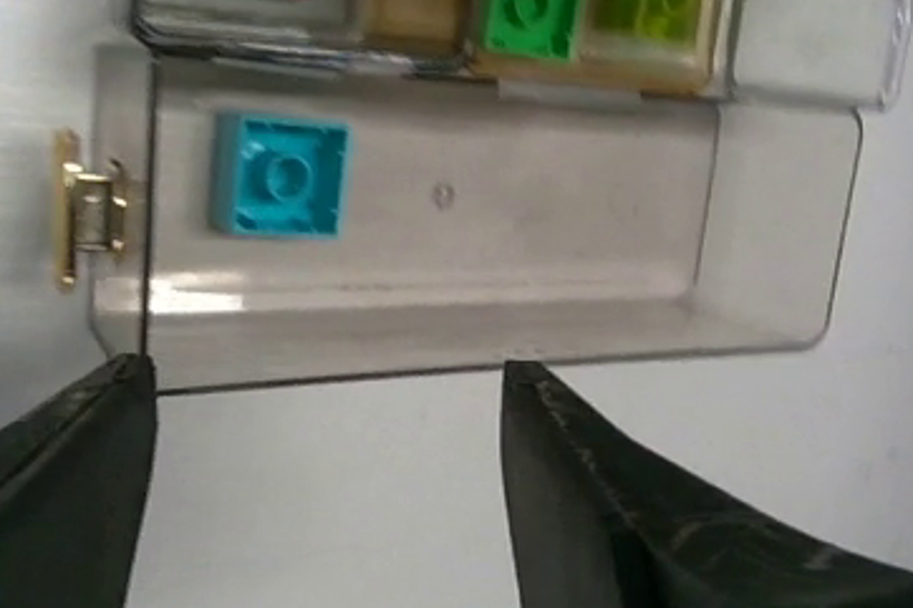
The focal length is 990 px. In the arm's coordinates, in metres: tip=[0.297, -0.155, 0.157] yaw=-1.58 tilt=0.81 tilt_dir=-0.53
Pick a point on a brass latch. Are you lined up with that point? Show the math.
Brass latch: pixel (89, 210)
Going straight down, the gripper lands at: (106, 237)
Error right in the image ~ -0.011 m
Error up in the image ~ 0.013 m
Image right, in the arm's axes = (cos(yaw), sin(yaw)) = (cos(-1.58), sin(-1.58)) = (-0.009, -1.000)
Image up, in the arm's axes = (-sin(yaw), cos(yaw)) = (1.000, -0.009)
Move = error right * image right + error up * image up = -0.011 * (-0.009, -1.000) + 0.013 * (1.000, -0.009) = (0.013, 0.011) m
New position = tip + move = (0.297, -0.155) + (0.013, 0.011) = (0.310, -0.144) m
Distance to move = sqrt(0.013**2 + 0.011**2) = 0.017 m
Lined up (within 0.02 m)? 0.017 < 0.02, so yes
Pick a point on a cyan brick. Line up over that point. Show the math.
Cyan brick: pixel (281, 175)
Going straight down, the gripper lands at: (106, 237)
Error right in the image ~ 0.047 m
Error up in the image ~ 0.015 m
Image right, in the arm's axes = (cos(yaw), sin(yaw)) = (cos(-1.58), sin(-1.58)) = (-0.009, -1.000)
Image up, in the arm's axes = (-sin(yaw), cos(yaw)) = (1.000, -0.009)
Move = error right * image right + error up * image up = 0.047 * (-0.009, -1.000) + 0.015 * (1.000, -0.009) = (0.015, -0.047) m
New position = tip + move = (0.297, -0.155) + (0.015, -0.047) = (0.312, -0.202) m
Distance to move = sqrt(0.015**2 + (-0.047)**2) = 0.049 m
Lined up already (within 0.02 m)? 0.049 >= 0.02, so no
